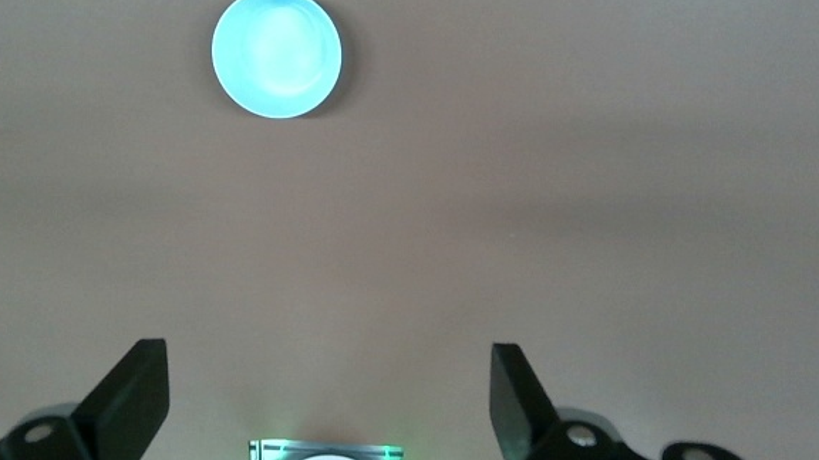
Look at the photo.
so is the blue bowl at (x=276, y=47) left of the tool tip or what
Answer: yes
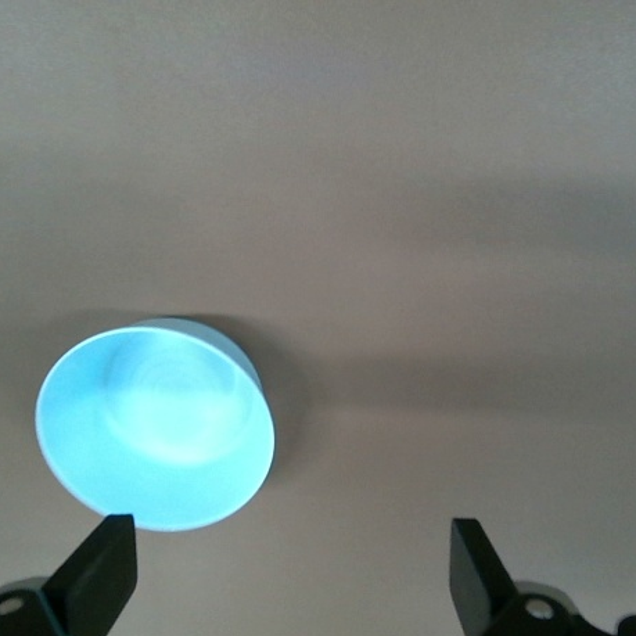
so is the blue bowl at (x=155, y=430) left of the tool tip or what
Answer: yes
